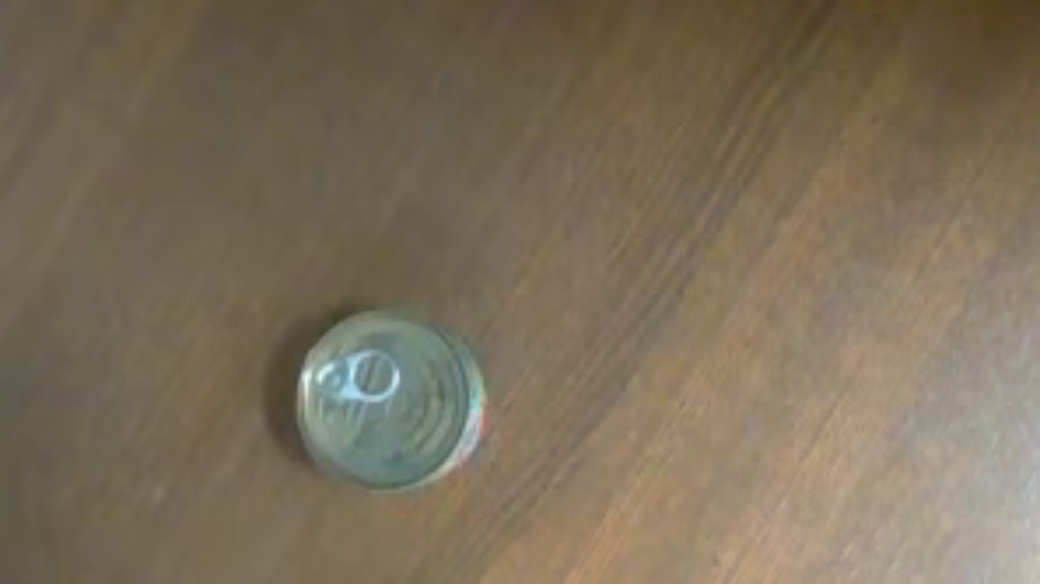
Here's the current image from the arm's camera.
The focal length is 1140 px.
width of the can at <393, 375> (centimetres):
7.9
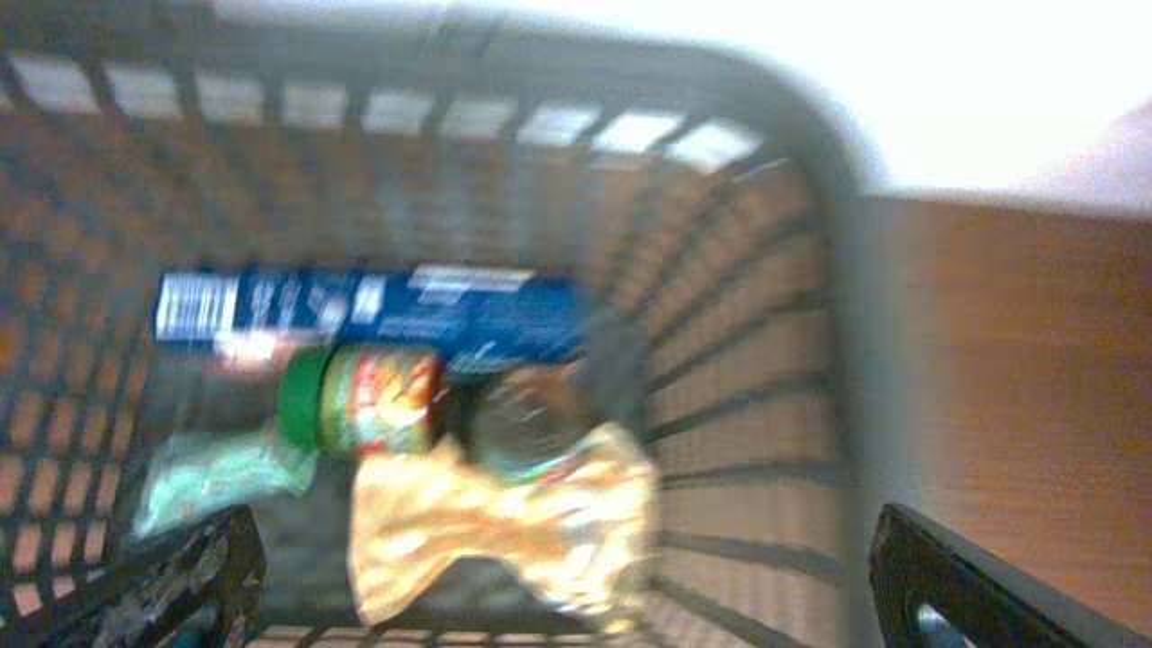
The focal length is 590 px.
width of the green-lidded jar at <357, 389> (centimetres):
8.6
